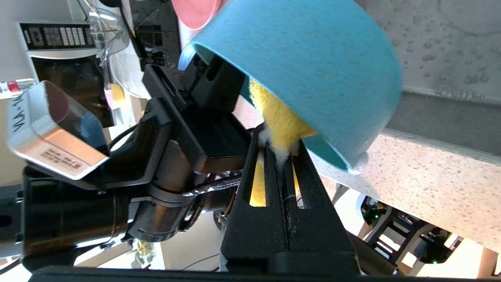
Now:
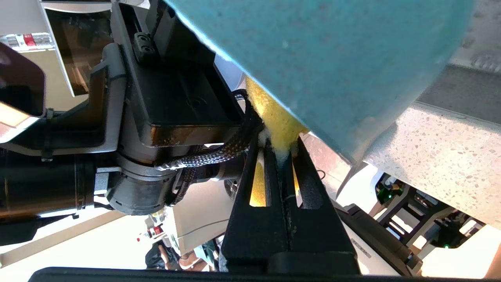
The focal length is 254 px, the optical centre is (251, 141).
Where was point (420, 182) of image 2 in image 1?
[388, 197]
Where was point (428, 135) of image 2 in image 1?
[388, 155]
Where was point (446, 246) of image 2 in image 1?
[434, 262]
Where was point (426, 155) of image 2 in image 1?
[388, 172]
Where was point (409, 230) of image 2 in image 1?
[397, 248]
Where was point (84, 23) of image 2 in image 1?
[69, 67]
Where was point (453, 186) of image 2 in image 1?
[415, 198]
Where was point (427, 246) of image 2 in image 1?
[417, 263]
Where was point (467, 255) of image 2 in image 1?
[455, 269]
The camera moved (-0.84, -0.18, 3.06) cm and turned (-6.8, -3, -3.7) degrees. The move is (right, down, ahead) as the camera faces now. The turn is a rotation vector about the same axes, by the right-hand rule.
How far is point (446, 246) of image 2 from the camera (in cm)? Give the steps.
In image 1: (434, 262)
Lens distortion: small
With the camera's turn undone = (434, 262) rotated by (6.8, 3, 3.7) degrees = (438, 242)
Shift in x = 438 − 446 = -8 px, too small to triangulate
Estimated depth ≈ 90.4 cm
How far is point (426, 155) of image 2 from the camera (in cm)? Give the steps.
In image 1: (388, 172)
Lens distortion: small
With the camera's turn undone = (388, 172) rotated by (6.8, 3, 3.7) degrees = (403, 152)
Shift in x = 403 − 426 = -23 px
Pixels from centre = 403 − 251 = 152 px
Depth = (focal length × move right − pixels from centre × move ahead) / shift = (254 × (-0.84) − 152 × 3.06) / (-23) = (-213.36 − 465.12) / (-23) = -678.48 / (-23) = 29.5 cm
